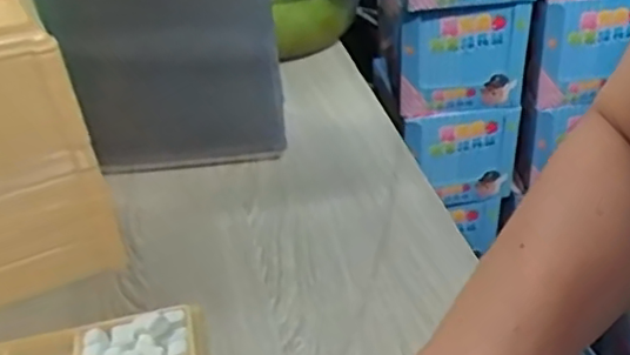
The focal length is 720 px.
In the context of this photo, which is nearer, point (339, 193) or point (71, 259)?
point (71, 259)

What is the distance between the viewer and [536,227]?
1.039 ft

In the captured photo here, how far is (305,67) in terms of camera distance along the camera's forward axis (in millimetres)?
678

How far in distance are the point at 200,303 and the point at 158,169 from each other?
0.499ft

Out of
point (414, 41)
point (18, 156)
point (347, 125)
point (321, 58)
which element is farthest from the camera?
point (414, 41)

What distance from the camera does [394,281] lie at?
16.85 inches

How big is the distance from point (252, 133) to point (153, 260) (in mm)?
121

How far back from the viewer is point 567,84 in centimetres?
81.6

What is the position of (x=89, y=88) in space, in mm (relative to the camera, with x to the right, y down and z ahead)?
(-141, -56, 498)

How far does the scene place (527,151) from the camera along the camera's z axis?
2.895 feet

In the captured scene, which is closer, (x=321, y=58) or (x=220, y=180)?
(x=220, y=180)

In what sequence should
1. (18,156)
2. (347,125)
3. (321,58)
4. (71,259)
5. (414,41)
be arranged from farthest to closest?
(414,41) > (321,58) > (347,125) > (71,259) > (18,156)

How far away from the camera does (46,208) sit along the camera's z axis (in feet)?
1.41

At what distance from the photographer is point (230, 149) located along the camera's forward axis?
54.2 cm

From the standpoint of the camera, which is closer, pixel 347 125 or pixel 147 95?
pixel 147 95

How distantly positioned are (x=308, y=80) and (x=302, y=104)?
4.5 centimetres

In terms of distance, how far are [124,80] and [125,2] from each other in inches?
1.97

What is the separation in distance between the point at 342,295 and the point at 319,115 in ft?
0.73

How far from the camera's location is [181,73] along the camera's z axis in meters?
0.51

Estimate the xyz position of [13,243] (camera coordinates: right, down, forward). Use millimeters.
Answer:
(-164, 38, 433)

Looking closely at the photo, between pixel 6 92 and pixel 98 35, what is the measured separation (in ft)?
0.37

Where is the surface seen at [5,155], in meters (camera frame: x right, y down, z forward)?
(-0.156, -0.010, 0.405)

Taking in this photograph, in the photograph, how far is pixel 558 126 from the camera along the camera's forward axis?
0.83 meters
